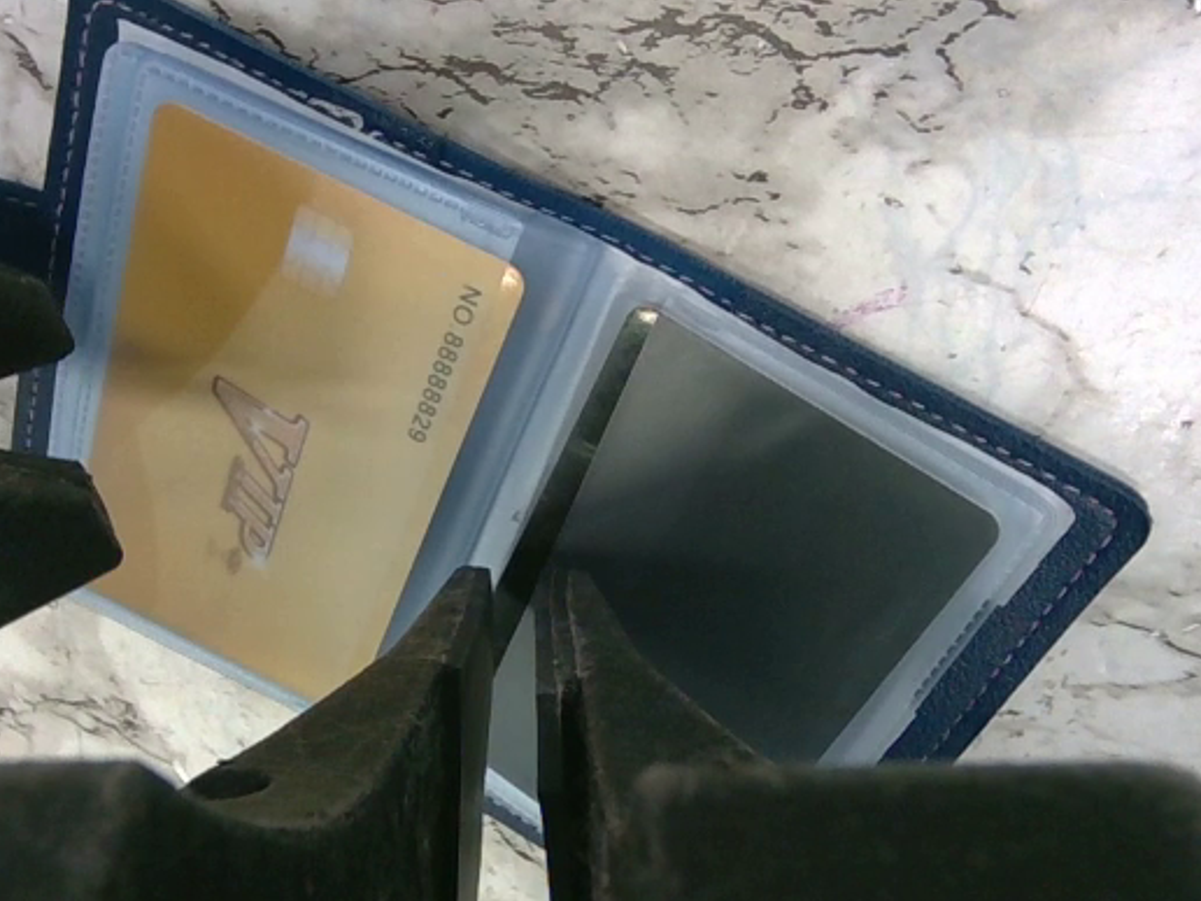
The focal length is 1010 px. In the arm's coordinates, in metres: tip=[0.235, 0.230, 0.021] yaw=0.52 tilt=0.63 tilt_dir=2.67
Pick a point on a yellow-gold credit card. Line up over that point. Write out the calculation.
Yellow-gold credit card: pixel (315, 317)
Where the gripper would land: (546, 560)
Error right in the picture ≈ -0.027 m
Error up in the picture ≈ 0.040 m
Picture right, in the arm's axes = (cos(yaw), sin(yaw)) = (cos(0.52), sin(0.52)) = (0.868, 0.497)
Picture up, in the arm's axes = (-sin(yaw), cos(yaw)) = (-0.497, 0.868)
Move = error right × picture right + error up × picture up = -0.027 × (0.868, 0.497) + 0.040 × (-0.497, 0.868) = (-0.043, 0.021) m
New position = tip + move = (0.235, 0.230) + (-0.043, 0.021) = (0.192, 0.251) m
Length of the move = √((-0.043)² + 0.021²) = 0.048 m
Lined up to begin with (within 0.02 m)? 0.048 ≥ 0.02, so no
